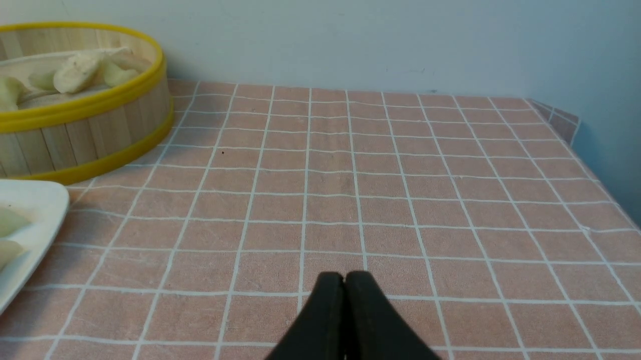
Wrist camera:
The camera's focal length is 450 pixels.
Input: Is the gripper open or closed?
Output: The gripper looks closed, with its dark fingers together.
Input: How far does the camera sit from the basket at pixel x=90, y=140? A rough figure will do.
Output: 40 cm
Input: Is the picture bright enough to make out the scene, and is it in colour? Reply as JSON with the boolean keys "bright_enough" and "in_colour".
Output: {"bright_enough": true, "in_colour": true}
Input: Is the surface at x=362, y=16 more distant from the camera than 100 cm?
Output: no
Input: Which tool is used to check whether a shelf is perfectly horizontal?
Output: A spirit level is used to check that a shelf is horizontal.
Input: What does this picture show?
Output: A dark gripper points over a brownish surface with a grid of pale lines, with a round yellow-rimmed basket and a white plate at the left, both holding pale lumpy items.
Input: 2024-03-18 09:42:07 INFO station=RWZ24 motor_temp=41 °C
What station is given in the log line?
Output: Station RWZ24
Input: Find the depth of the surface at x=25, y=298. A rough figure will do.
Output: 30 cm
